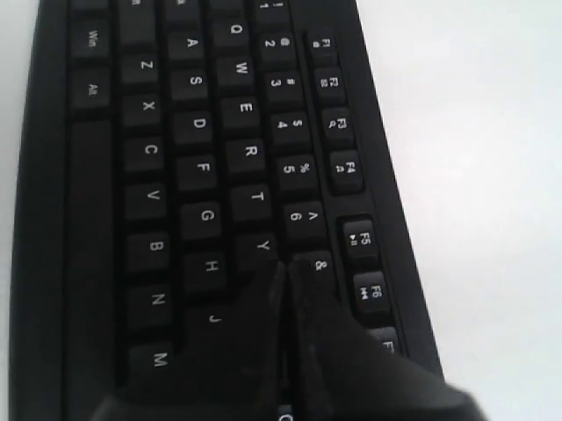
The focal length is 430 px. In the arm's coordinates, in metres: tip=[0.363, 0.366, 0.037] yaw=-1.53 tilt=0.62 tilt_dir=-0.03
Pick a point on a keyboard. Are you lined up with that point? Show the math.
Keyboard: pixel (176, 157)
Going straight down, the gripper lands at: (278, 313)
Gap right in the picture ≈ -0.040 m
Gap up in the picture ≈ 0.058 m
Picture right, in the arm's axes = (cos(yaw), sin(yaw)) = (cos(-1.53), sin(-1.53)) = (0.041, -0.999)
Picture up, in the arm's axes = (-sin(yaw), cos(yaw)) = (0.999, 0.041)
Move = gap right × picture right + gap up × picture up = -0.040 × (0.041, -0.999) + 0.058 × (0.999, 0.041) = (0.056, 0.042) m
Goal = tip + move = (0.363, 0.366) + (0.056, 0.042) = (0.419, 0.408) m
Length of the move = √(0.056² + 0.042²) = 0.070 m
Lined up (within 0.02 m)? 0.070 ≥ 0.02, so no
